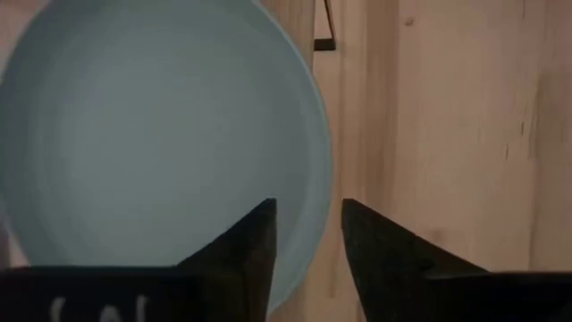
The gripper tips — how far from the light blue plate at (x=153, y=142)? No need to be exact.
Something like 0.10 metres.

